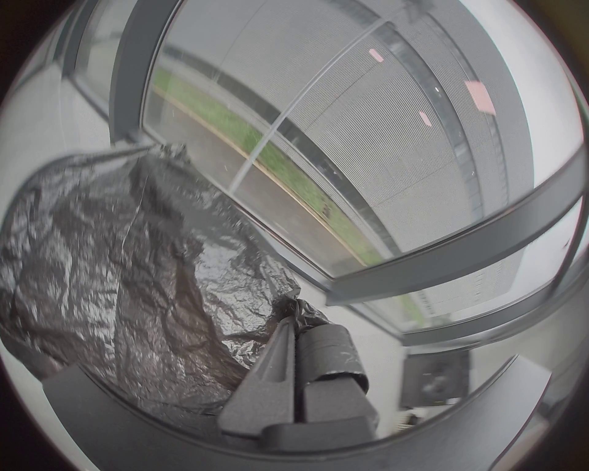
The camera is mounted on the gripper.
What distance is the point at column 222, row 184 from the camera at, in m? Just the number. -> 0.677
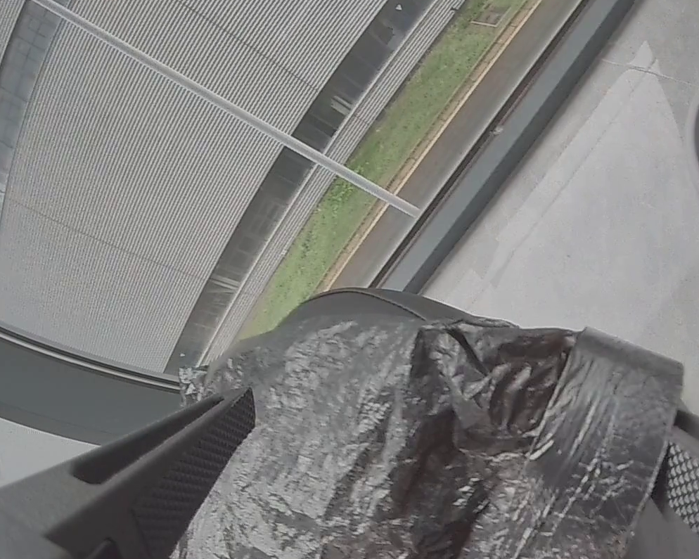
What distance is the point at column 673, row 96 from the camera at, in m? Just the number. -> 0.402
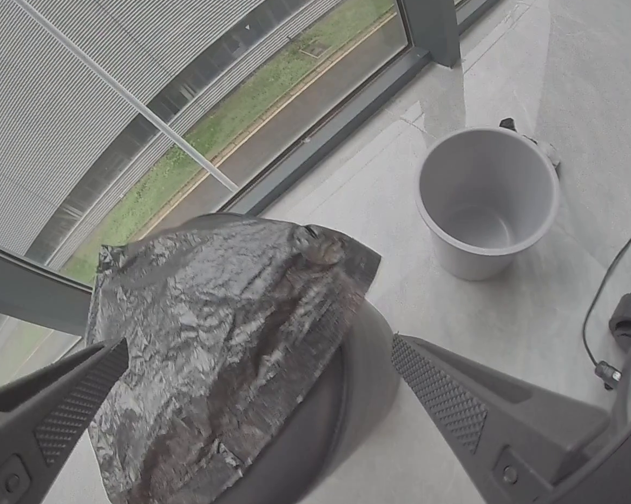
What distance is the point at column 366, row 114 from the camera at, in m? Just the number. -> 0.811
